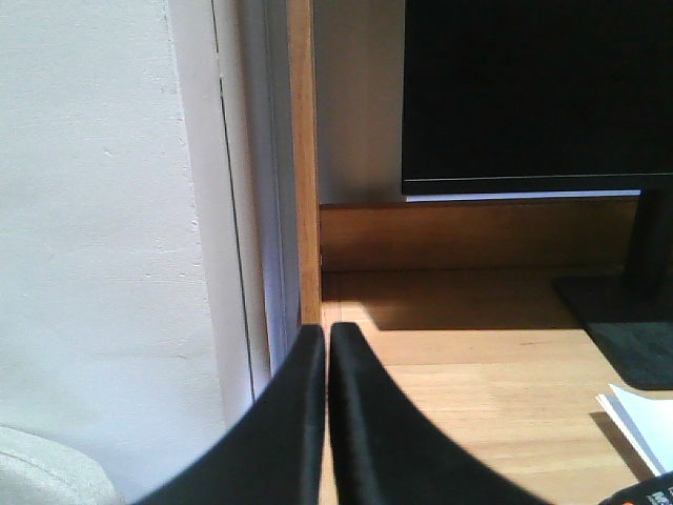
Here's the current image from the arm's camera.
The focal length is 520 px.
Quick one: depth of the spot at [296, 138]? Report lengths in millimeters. 340 millimeters from the camera.
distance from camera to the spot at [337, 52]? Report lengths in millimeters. About 570 millimeters from the camera.
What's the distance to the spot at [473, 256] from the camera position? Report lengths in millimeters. That's 612 millimeters.
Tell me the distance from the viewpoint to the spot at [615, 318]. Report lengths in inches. It's roughly 19.7 inches from the lens.
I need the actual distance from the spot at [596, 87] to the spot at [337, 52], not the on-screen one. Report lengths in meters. Best guess: 0.278 meters.
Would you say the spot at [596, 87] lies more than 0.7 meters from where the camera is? Nope.
